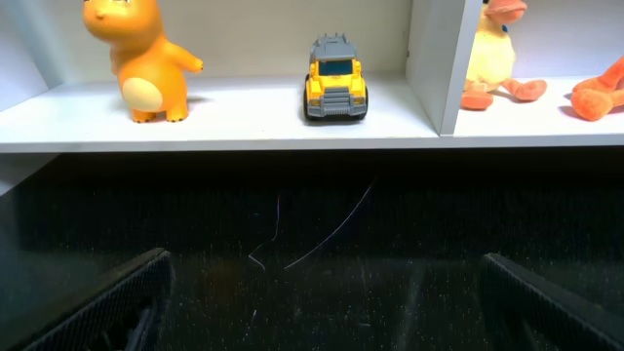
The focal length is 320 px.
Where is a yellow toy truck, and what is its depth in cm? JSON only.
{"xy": [336, 78], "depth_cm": 29.3}
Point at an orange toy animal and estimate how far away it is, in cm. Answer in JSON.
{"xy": [136, 59], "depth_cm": 30.0}
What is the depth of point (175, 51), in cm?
31.3
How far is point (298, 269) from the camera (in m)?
0.284
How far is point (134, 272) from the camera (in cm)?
8.4
